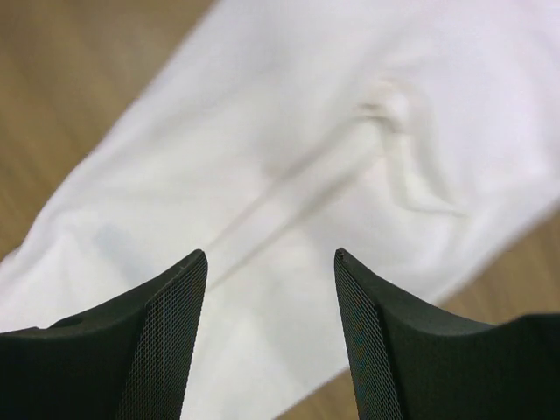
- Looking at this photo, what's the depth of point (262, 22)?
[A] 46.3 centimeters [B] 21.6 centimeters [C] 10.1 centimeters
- B
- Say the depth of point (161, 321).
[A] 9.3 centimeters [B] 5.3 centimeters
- A
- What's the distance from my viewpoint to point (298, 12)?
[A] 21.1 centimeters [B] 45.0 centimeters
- A
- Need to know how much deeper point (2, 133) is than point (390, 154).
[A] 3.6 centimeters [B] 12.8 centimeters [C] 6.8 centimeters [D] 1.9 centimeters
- A
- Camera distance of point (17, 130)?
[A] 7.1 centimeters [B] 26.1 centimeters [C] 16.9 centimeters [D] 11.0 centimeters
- B
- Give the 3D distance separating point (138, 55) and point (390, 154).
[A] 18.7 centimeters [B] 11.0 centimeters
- A
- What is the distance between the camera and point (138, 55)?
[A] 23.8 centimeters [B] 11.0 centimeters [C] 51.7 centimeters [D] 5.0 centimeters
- A
